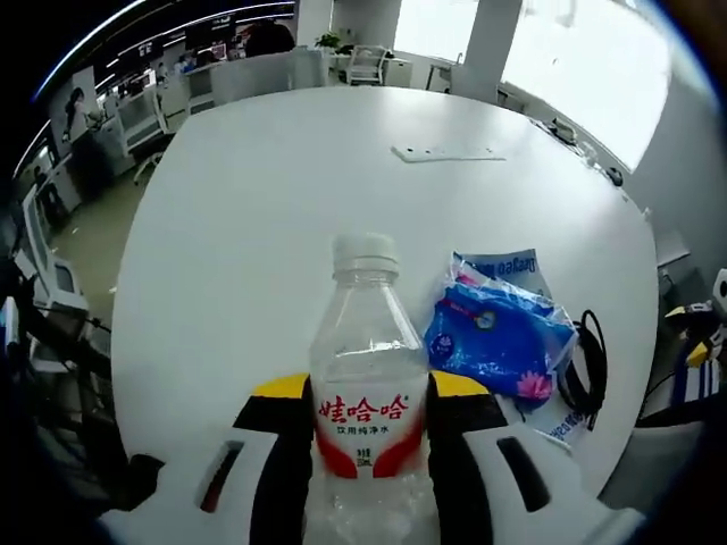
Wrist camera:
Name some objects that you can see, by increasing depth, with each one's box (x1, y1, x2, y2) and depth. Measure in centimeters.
1. blue wet wipes pack: [424, 255, 576, 405], 16.4 cm
2. white flat plastic strip: [391, 145, 505, 164], 36.7 cm
3. white office chair: [450, 65, 498, 106], 105.8 cm

